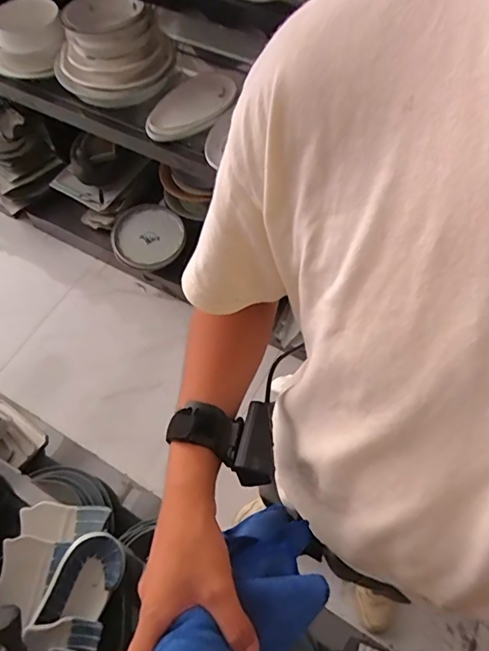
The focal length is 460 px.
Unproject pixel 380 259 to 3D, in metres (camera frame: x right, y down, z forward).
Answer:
(0.066, -0.032, 0.224)

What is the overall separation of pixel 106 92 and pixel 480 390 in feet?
4.025

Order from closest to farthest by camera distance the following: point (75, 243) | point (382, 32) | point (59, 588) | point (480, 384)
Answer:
1. point (382, 32)
2. point (480, 384)
3. point (59, 588)
4. point (75, 243)

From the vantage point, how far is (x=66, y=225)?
1.676 meters

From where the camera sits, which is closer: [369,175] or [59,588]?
[369,175]

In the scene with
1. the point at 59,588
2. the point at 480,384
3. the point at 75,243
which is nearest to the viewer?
the point at 480,384

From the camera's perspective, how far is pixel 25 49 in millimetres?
1254

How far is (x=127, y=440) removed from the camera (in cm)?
153.7

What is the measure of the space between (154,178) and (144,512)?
1846 millimetres

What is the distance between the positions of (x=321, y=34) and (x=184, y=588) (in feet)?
1.155

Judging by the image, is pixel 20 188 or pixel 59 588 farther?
pixel 20 188

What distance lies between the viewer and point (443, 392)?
234mm

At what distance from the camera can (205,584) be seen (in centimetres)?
32.9

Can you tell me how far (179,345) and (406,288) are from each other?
1363 millimetres

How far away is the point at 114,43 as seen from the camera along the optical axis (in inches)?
44.22

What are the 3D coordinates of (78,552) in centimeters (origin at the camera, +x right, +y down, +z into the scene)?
(-23.7, 32.5, 65.6)

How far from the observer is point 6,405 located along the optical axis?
141.8 centimetres

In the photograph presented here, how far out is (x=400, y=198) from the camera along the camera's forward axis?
0.207 meters

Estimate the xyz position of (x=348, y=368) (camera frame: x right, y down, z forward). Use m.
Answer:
(0.062, 0.026, 0.272)

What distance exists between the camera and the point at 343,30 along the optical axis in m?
0.204

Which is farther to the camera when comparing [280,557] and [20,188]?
[20,188]

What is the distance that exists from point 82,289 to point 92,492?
765 millimetres

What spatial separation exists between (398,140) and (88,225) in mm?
1638
